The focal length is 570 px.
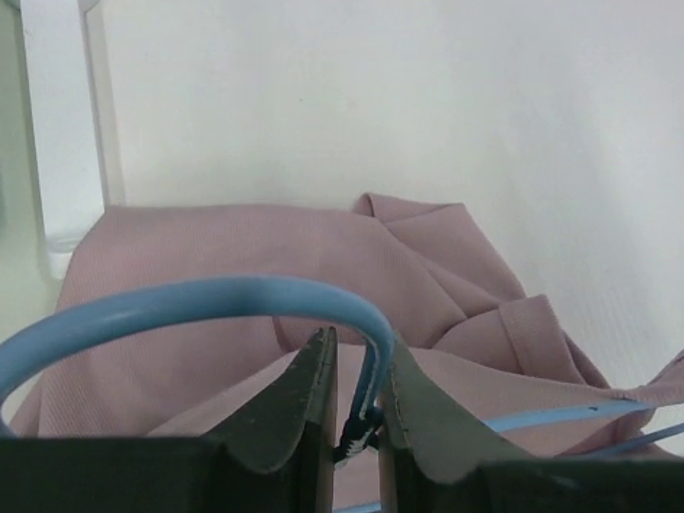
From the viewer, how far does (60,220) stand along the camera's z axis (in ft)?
0.922

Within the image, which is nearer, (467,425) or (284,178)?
(467,425)

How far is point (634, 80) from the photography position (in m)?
0.403

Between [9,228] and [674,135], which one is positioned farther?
[674,135]

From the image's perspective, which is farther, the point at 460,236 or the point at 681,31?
the point at 681,31

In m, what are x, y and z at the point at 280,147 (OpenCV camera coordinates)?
(-0.036, -0.064, 0.335)

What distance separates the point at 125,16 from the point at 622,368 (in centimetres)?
36.7

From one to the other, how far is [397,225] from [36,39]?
21.6 cm

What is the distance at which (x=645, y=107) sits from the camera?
399mm

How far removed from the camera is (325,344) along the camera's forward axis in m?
0.131

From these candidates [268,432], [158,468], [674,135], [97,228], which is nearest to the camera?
[158,468]

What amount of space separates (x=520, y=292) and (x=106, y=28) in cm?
28.6

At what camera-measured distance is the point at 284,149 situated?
33.5 cm

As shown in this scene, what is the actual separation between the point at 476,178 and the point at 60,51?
24.7 centimetres

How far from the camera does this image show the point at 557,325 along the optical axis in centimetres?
27.6

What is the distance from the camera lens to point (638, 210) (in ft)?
1.232

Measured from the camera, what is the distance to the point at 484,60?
1.250 ft

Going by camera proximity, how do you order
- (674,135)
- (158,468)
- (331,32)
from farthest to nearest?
1. (674,135)
2. (331,32)
3. (158,468)

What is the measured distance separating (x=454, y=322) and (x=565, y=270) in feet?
0.331

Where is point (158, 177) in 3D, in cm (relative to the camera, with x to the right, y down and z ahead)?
(-10.1, -4.4, 31.6)

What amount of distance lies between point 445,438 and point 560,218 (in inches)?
12.35

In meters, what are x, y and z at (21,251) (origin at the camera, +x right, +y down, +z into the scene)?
(-0.165, -0.002, 0.292)

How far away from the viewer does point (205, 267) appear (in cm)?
27.8
